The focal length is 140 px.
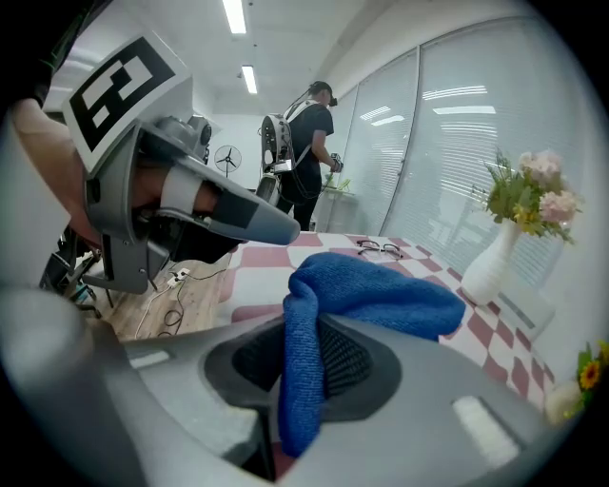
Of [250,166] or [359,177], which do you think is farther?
[250,166]

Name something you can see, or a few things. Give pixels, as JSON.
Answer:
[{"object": "cloth", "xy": [371, 286]}]

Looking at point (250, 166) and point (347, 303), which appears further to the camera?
point (250, 166)

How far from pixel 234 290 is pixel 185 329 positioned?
40.46 inches

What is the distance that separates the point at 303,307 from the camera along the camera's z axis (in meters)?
0.102

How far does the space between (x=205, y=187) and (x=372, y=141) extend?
5.560ft

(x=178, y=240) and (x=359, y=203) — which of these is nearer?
(x=178, y=240)

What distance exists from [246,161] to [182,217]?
14.537ft

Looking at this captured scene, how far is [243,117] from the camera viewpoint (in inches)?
117.63

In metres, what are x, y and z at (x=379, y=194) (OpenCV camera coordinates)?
(0.652, -0.439, 1.173)

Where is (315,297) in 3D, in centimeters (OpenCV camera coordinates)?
(0.7, 4.3, 11.0)

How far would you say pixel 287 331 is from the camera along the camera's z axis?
92 millimetres

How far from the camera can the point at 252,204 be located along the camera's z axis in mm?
85

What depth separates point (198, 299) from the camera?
2.994 ft

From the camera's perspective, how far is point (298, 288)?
0.372 feet

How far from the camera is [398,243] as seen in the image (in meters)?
0.437

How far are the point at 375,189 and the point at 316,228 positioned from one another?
81.4 centimetres

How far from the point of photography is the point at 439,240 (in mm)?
670
